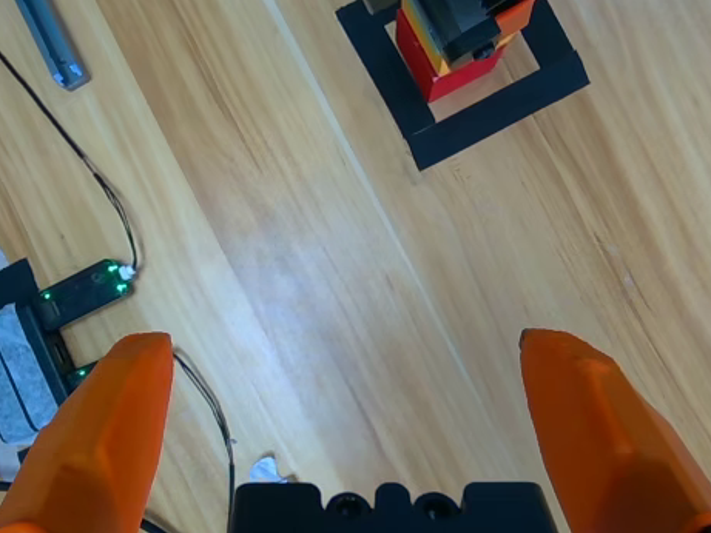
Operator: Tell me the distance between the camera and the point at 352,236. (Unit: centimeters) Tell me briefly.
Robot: 34.4 centimetres, roughly.
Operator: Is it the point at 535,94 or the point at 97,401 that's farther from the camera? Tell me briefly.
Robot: That would be the point at 535,94.
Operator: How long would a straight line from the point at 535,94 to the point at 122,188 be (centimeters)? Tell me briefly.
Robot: Around 23.9 centimetres, point to point.
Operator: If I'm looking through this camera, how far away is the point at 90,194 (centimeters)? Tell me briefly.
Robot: Somewhere near 35.2 centimetres.
